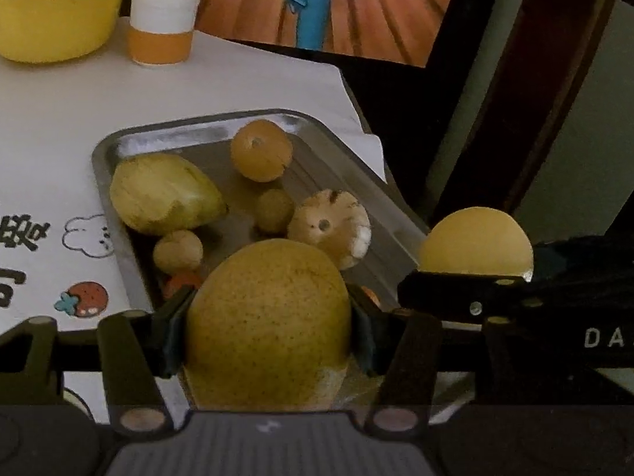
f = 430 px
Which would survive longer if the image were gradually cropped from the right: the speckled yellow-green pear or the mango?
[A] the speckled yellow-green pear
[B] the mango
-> B
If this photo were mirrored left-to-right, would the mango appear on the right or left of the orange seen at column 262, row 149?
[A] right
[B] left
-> A
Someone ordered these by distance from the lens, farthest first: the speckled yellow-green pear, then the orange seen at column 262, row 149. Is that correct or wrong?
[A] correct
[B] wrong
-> B
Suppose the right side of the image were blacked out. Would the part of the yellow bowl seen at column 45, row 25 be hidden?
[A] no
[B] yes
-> A
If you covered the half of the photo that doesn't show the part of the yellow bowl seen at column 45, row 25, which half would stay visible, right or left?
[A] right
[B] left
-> B
